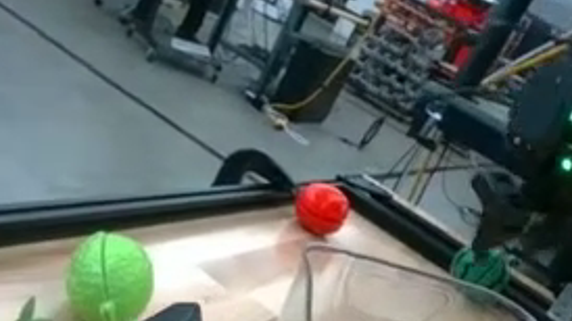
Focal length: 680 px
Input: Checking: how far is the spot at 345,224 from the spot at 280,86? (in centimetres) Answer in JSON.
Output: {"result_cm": 320.9}
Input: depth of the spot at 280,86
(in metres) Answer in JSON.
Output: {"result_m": 3.911}
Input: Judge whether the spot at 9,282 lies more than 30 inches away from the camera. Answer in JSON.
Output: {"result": false}
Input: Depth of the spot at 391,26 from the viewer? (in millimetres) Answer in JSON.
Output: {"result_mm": 4174}
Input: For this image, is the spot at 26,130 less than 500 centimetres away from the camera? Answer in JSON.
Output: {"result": true}
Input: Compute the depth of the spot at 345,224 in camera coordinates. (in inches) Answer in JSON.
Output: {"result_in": 29.1}
